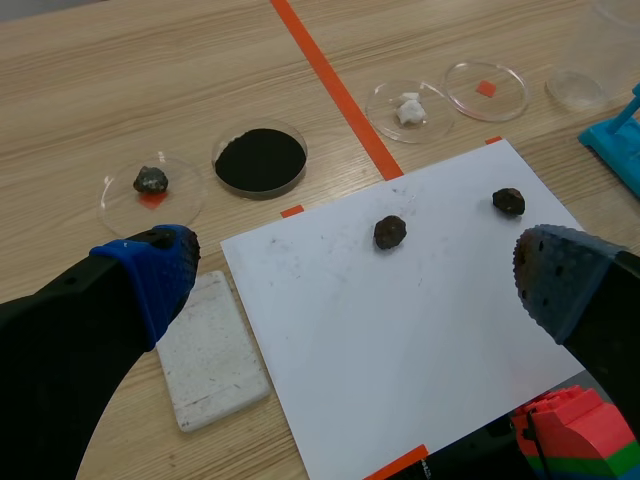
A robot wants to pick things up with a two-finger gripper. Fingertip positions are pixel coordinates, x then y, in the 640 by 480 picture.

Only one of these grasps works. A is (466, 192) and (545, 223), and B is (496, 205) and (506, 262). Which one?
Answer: A

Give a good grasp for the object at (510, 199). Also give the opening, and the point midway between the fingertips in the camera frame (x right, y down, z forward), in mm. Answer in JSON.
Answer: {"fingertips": [[490, 220], [524, 190]], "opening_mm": 51, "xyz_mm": [165, -38, 350]}

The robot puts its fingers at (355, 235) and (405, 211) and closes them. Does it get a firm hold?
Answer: No

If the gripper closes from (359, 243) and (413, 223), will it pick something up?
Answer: Yes

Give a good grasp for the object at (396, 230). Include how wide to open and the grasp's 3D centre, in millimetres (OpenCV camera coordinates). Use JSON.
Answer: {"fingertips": [[361, 226], [416, 245]], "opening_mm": 48, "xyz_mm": [55, -10, 332]}

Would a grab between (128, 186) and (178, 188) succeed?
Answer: Yes

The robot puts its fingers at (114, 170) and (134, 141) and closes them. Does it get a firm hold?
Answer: No

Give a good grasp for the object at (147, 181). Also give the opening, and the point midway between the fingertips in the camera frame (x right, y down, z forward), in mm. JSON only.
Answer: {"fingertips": [[138, 210], [166, 162]], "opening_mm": 55, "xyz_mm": [-152, -55, 350]}

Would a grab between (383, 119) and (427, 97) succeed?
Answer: Yes

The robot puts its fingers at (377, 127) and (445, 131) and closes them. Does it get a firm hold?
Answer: No

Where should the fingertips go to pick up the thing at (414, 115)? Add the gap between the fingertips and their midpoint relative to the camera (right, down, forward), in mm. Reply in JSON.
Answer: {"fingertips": [[384, 114], [430, 109]], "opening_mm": 49, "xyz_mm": [87, -140, 404]}

